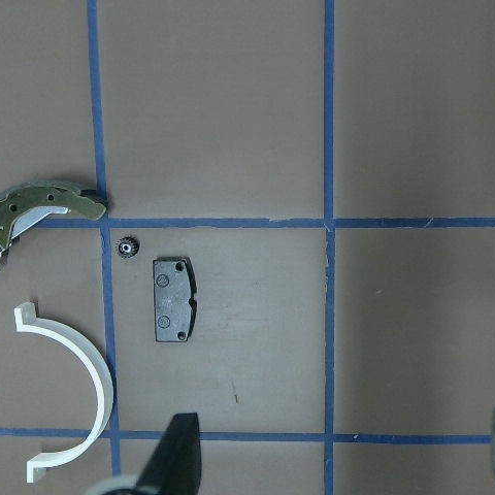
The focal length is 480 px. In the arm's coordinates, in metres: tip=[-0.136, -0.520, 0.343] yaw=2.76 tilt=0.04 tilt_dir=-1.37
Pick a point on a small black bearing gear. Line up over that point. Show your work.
Small black bearing gear: at (129, 244)
Spot straight below the gripper: (327, 278)
Error right in the image ~ -0.208 m
Error up in the image ~ 0.040 m
Image right, in the arm's axes = (cos(yaw), sin(yaw)) = (cos(2.76), sin(2.76)) = (-0.928, 0.372)
Image up, in the arm's axes = (-sin(yaw), cos(yaw)) = (-0.372, -0.928)
Move = error right * image right + error up * image up = -0.208 * (-0.928, 0.372) + 0.040 * (-0.372, -0.928) = (0.178, -0.114) m
Target = tip + move = (-0.136, -0.520) + (0.178, -0.114) = (0.042, -0.634) m
Length of the move = sqrt(0.178**2 + (-0.114)**2) = 0.211 m
Lined up before the move (within 0.02 m)? 0.211 >= 0.02, so no
